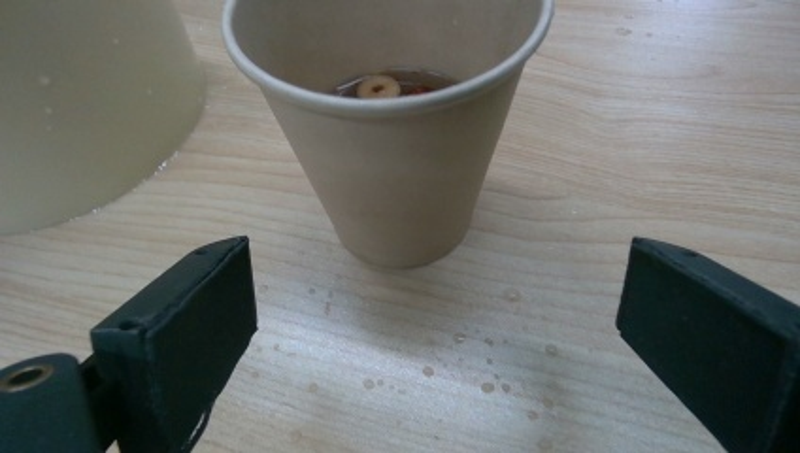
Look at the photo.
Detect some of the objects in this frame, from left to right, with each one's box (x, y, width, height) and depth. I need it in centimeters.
1. beige paper cup: [0, 0, 206, 234]; 14.3 cm
2. beige paper cup: [223, 0, 330, 268]; 9.6 cm

